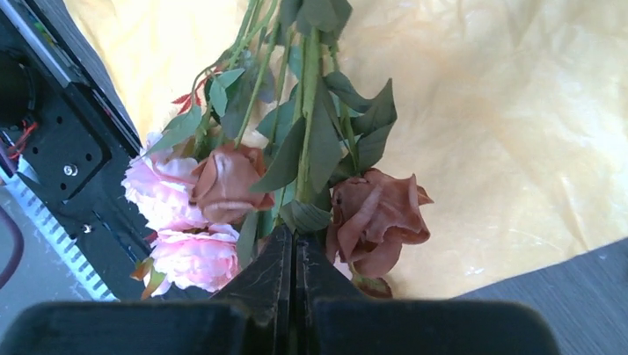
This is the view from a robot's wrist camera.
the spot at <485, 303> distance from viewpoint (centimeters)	3.4
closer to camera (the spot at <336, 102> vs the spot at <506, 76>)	spot at <336, 102>
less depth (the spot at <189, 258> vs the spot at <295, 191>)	spot at <295, 191>
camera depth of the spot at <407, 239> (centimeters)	14.1
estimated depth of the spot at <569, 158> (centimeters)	22.6
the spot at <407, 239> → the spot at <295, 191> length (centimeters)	4.5
